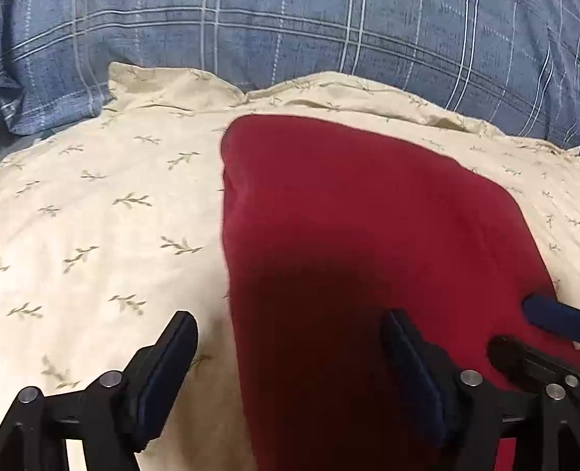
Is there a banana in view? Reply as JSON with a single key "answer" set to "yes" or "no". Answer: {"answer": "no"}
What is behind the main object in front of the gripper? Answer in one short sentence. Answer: Behind it is cream fabric with a small leafy sprig print, with blue fabric with pale lines at the top.
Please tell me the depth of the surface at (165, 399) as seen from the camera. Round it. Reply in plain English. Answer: 8 cm or so.
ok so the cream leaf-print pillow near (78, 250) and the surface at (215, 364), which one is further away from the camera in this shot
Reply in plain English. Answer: The cream leaf-print pillow near (78, 250), I'd say.
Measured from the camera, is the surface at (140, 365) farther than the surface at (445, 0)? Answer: No.
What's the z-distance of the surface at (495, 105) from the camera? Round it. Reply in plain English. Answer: It's roughly 35 cm from the lens.
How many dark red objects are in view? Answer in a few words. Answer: Just one
